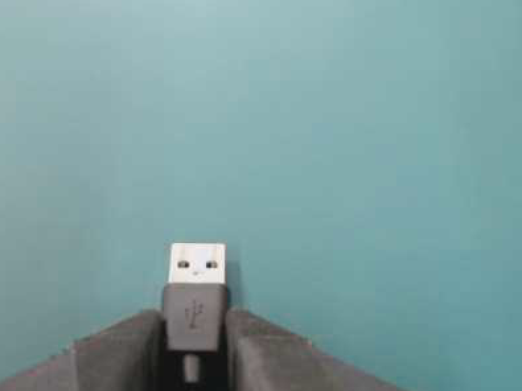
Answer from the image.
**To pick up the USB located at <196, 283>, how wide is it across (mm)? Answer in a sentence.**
The USB located at <196, 283> has a width of 12 millimetres.

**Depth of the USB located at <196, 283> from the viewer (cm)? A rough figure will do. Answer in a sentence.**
From where the picture was taken, the USB located at <196, 283> is about 17 centimetres away.

